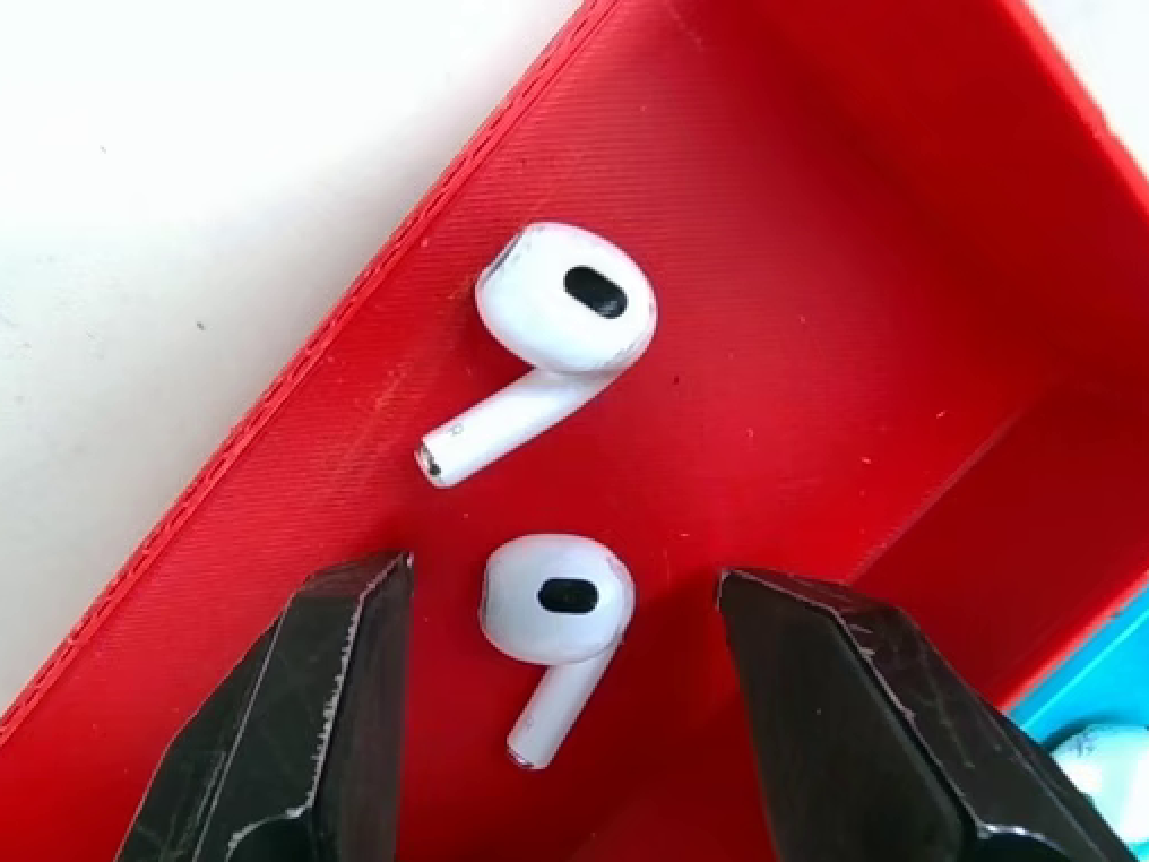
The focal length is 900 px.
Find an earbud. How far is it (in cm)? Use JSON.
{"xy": [555, 589], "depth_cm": 9.4}
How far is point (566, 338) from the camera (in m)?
0.085
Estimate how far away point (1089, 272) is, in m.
0.082
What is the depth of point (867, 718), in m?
0.072
